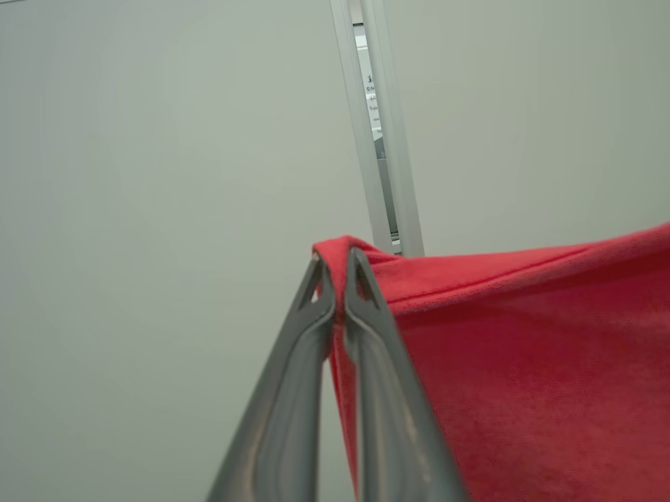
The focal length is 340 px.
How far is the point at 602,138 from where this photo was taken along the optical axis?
1.864 ft

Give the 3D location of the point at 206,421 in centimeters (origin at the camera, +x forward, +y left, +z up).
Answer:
(53.1, 20.1, -26.7)

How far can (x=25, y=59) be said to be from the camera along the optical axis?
0.410 meters

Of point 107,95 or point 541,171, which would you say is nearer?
point 107,95

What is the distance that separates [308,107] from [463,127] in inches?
9.47

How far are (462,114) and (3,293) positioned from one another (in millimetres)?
715

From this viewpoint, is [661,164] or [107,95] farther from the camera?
[661,164]

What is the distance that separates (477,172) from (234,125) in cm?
37.5

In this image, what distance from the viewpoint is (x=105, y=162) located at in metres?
0.444

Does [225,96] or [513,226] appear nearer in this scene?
[225,96]

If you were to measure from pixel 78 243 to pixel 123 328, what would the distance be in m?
0.135

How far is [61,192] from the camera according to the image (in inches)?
17.36

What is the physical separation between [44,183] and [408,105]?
0.520 m

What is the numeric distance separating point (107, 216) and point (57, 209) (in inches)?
2.64

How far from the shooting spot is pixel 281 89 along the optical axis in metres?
0.465

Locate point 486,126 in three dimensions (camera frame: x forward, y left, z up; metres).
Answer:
(0.532, -0.240, 0.198)

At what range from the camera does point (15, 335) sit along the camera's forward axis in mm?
460

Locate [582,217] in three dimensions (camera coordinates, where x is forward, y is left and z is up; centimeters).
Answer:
(57.5, -42.3, 5.8)

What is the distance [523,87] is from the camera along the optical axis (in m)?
0.537

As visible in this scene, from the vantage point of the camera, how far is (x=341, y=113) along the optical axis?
0.479 metres

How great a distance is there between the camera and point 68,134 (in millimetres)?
431
